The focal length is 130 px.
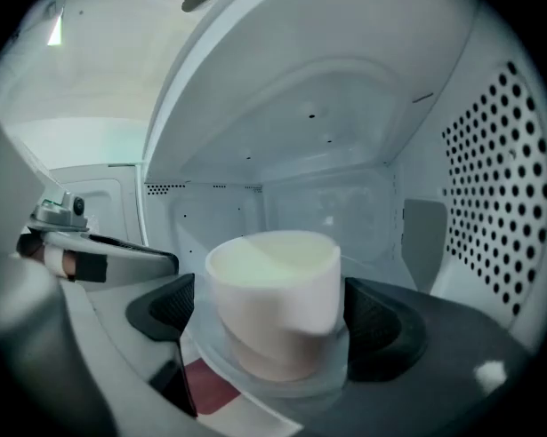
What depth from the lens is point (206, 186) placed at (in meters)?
0.223

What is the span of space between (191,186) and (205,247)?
111mm

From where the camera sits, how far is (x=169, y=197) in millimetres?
173

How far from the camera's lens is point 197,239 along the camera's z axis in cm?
21.3

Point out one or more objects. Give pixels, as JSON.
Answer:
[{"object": "clear glass turntable", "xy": [334, 373]}, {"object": "white cup", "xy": [275, 297]}]

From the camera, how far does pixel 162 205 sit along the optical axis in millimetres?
165

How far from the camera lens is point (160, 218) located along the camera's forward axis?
16.3 cm

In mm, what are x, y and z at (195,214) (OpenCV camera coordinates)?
(-134, -6, 210)

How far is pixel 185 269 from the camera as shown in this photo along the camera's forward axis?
191mm

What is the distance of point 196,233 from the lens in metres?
0.211

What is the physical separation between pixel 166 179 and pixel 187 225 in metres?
0.079

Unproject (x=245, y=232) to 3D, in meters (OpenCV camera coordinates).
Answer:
(-0.064, 0.031, 0.296)

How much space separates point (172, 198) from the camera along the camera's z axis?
0.178 meters
